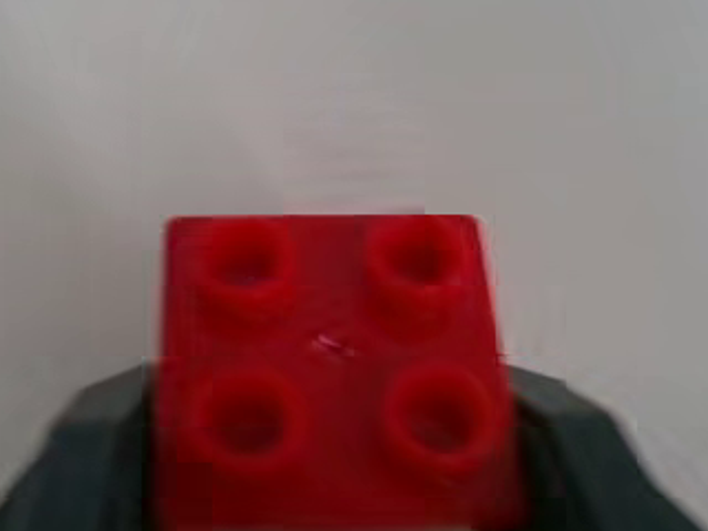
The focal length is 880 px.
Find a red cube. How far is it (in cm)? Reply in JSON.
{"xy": [328, 412], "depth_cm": 7.6}
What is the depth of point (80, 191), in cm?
13.5
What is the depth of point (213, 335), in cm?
8.0
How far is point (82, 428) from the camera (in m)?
0.07
